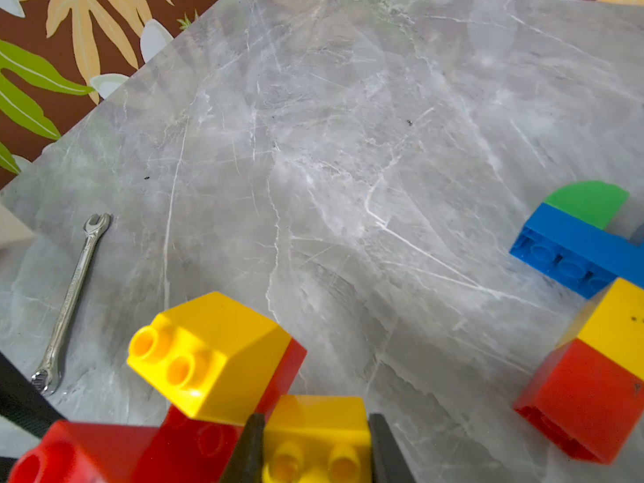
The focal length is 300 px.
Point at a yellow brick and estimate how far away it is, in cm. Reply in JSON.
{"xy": [209, 349], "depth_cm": 8.2}
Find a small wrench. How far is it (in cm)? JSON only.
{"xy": [48, 375], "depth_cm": 24.4}
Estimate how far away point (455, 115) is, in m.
0.27
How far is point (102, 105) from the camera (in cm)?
45.6
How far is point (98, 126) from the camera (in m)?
0.43
